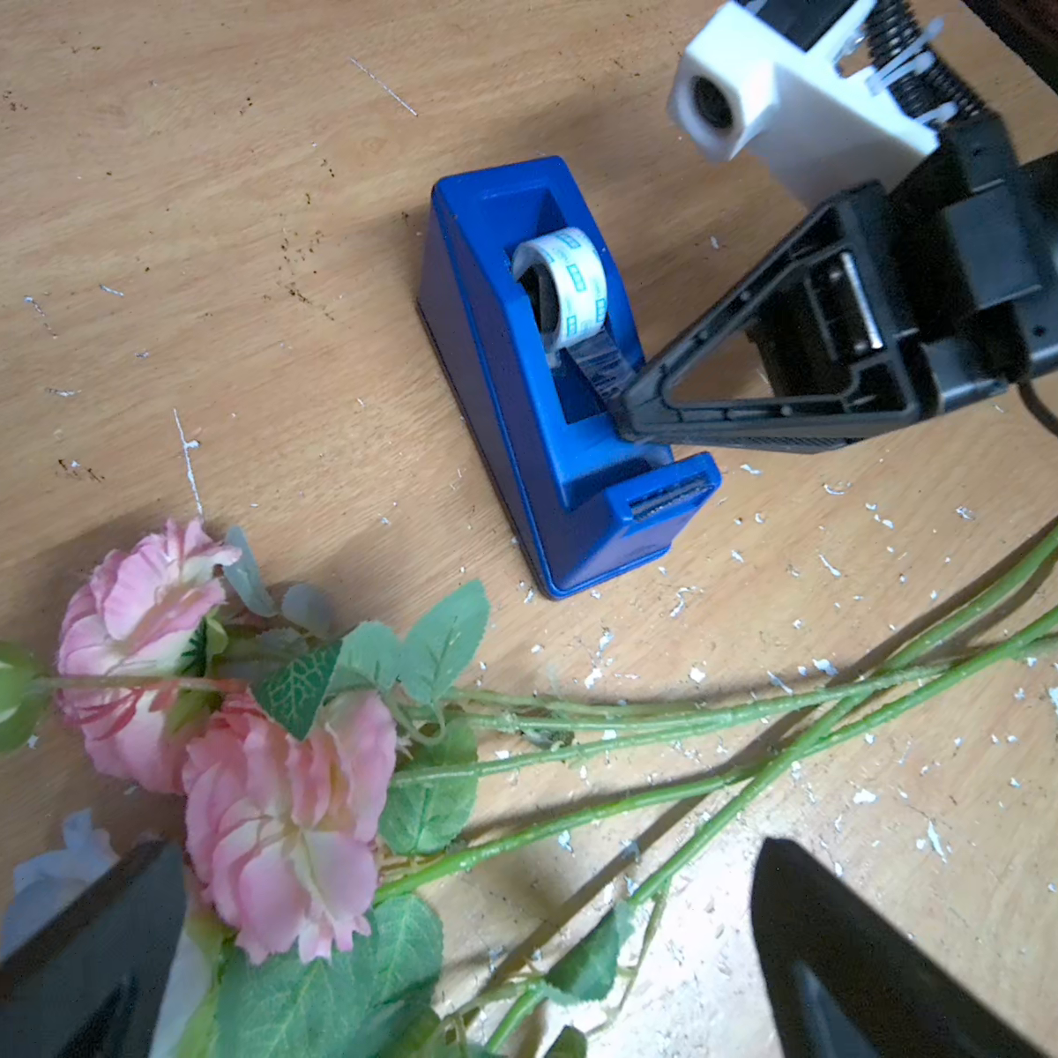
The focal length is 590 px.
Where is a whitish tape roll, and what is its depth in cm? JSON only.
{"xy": [574, 274], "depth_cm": 20.7}
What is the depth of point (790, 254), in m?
0.18
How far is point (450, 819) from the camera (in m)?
0.20
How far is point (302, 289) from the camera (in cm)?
27.6
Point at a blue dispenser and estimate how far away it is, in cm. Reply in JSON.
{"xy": [496, 413], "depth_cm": 23.2}
